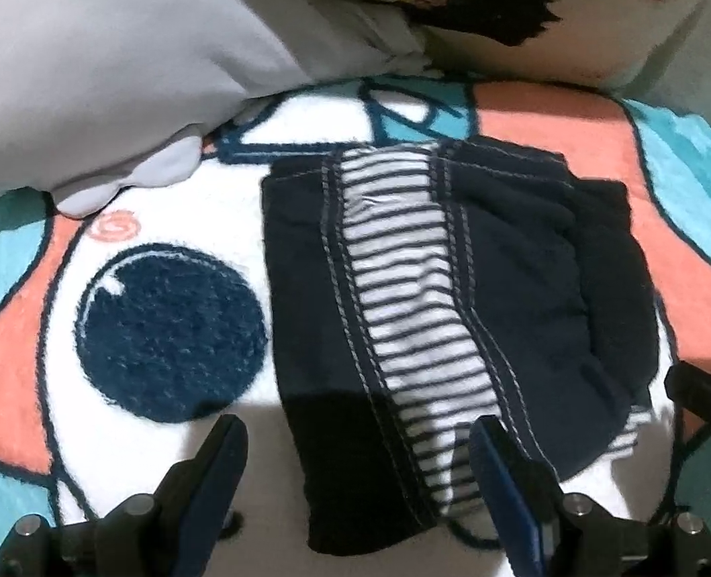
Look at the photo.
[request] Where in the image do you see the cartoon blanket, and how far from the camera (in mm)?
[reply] (x=161, y=211), 203 millimetres
